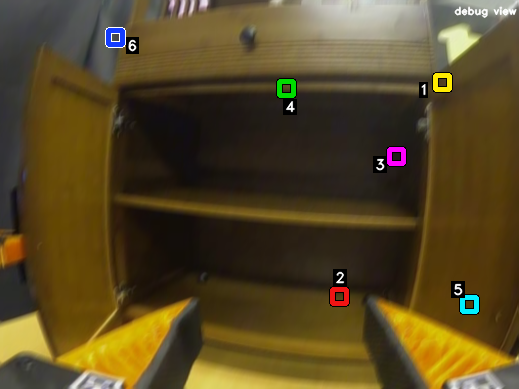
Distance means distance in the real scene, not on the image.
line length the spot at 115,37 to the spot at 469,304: 57.2 in.
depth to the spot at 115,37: 44.0 in.
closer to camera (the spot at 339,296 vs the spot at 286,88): The spot at 286,88.
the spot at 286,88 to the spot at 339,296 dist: 24.1 in.
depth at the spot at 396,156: 29.0 in.
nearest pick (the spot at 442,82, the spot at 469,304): The spot at 469,304.
